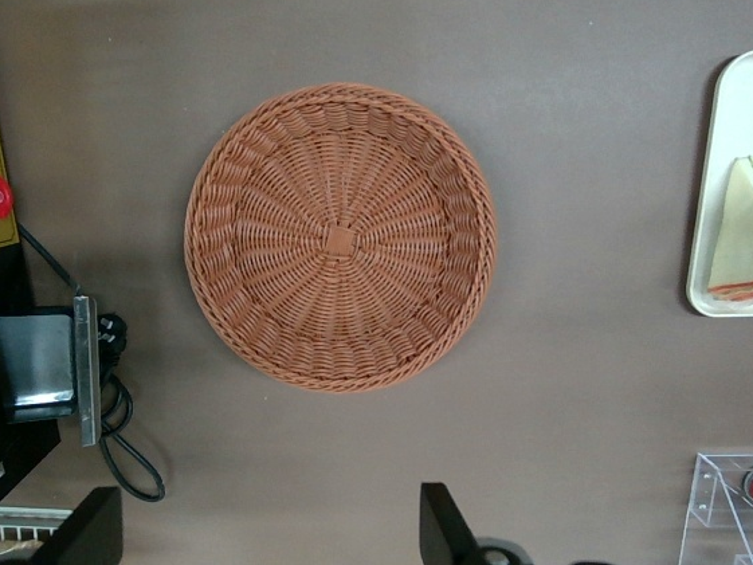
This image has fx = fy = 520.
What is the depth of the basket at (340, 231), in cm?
48.6
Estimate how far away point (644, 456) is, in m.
0.601
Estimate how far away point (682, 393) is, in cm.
58.3
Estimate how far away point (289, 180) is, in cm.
51.7
